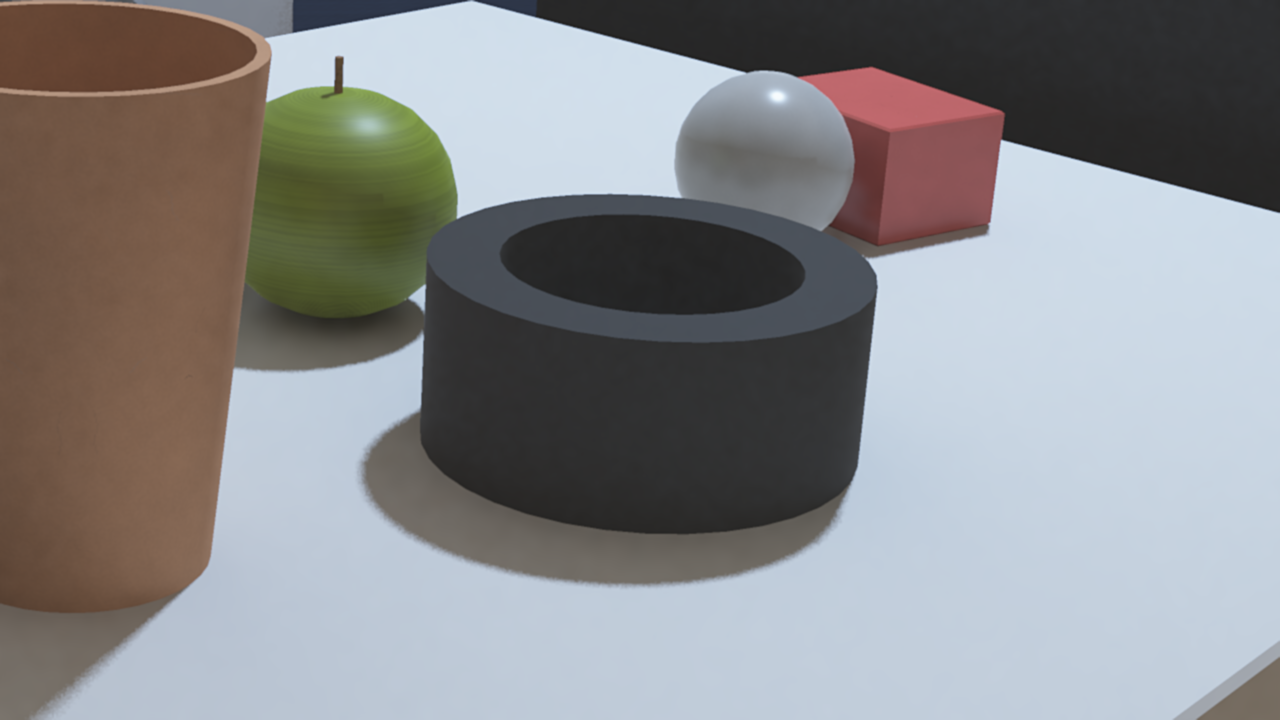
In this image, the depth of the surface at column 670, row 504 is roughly 55.1 cm.
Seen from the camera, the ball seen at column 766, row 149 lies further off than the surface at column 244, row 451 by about 13.8 cm.
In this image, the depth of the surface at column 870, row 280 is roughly 58.6 cm.
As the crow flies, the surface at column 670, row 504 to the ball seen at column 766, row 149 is 19.7 cm.
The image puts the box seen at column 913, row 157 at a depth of 76.4 cm.
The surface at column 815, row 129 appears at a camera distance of 72.5 cm.
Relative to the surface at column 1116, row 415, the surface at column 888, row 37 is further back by 34.8 cm.
